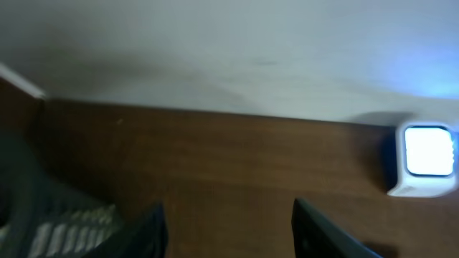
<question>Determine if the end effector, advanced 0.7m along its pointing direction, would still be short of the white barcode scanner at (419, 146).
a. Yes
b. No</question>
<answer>b</answer>
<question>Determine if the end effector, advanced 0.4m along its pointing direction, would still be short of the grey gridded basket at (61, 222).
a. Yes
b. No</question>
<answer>b</answer>
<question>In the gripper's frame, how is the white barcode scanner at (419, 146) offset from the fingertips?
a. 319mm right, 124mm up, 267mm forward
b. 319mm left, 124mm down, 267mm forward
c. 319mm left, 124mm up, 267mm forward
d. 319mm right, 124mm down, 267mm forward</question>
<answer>d</answer>
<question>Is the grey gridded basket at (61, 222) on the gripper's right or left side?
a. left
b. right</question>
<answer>a</answer>
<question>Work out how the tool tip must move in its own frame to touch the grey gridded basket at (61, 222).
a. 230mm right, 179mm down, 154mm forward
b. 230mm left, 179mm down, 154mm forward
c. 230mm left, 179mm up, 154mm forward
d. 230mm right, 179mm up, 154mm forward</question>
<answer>b</answer>
